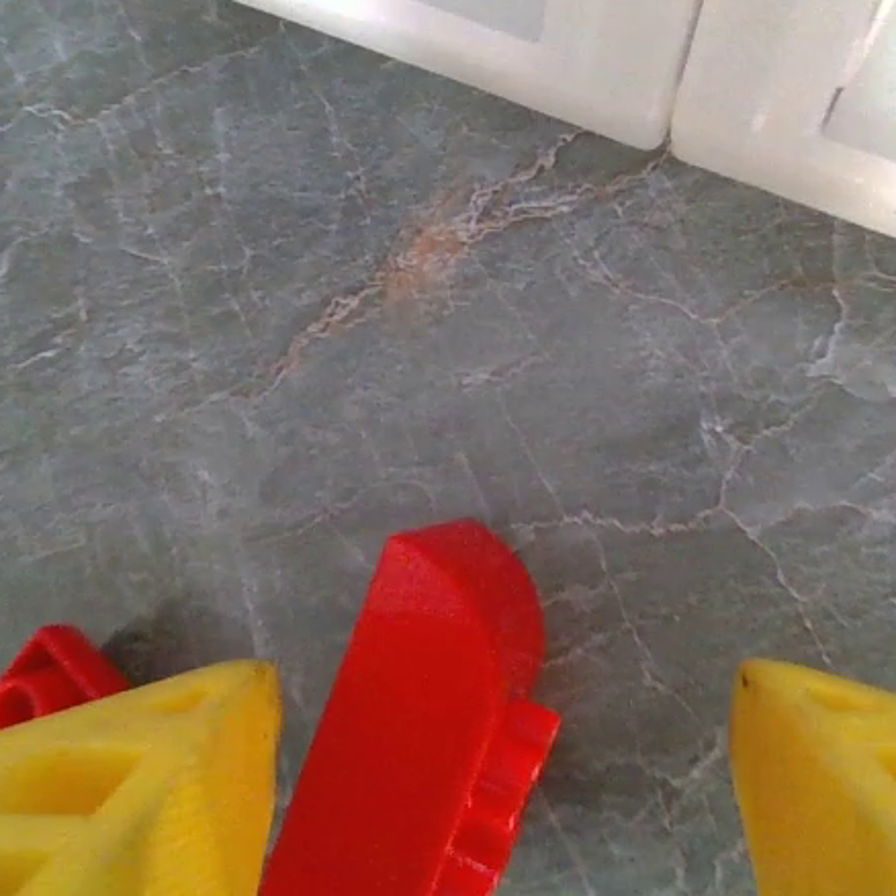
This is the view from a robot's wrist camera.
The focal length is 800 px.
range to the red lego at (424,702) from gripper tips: 0.4 in
